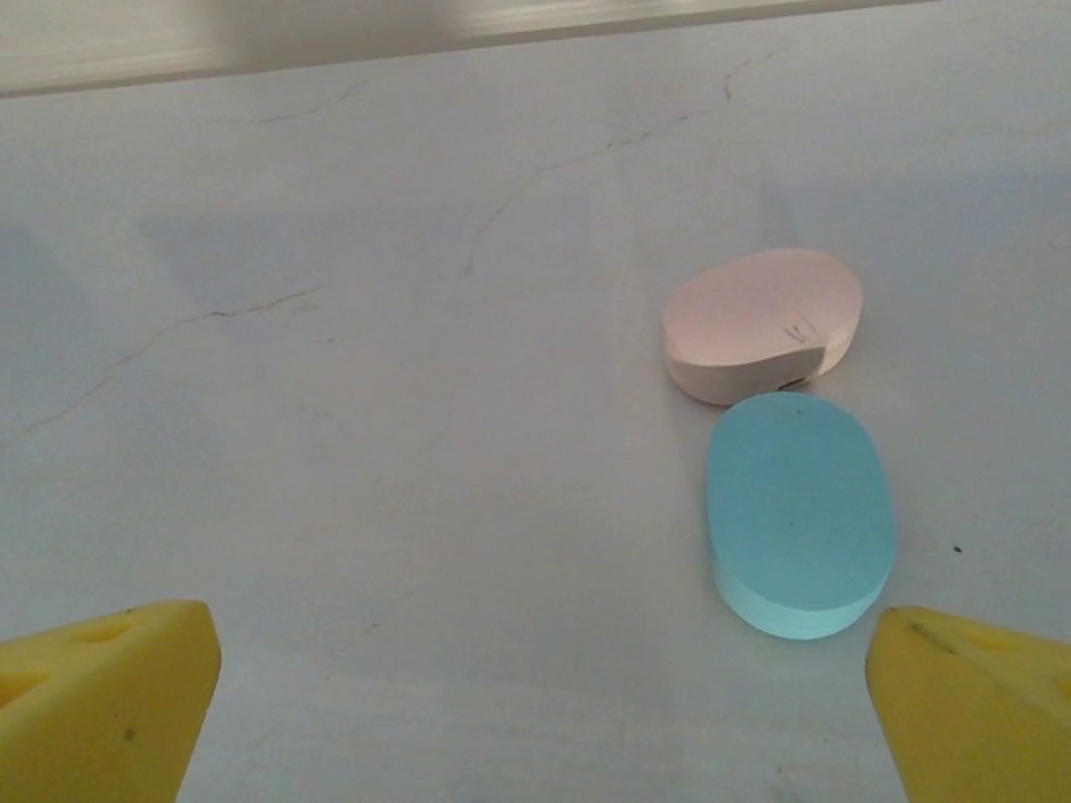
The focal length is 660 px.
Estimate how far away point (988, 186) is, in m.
0.244
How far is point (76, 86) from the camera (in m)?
0.487
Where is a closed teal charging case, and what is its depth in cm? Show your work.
Position in the image: (794, 511)
Edge pixels: (801, 393), (801, 639)
Apparent span = 639 - 393 = 246 px
Actual span ≈ 6.0 cm
Distance from the camera = focal length · actual span / apparent span = 660 · 6.0 / 246 = 16.1 cm
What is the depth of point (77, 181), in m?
0.377
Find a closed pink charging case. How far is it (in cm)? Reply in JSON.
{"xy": [765, 323], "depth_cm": 18.8}
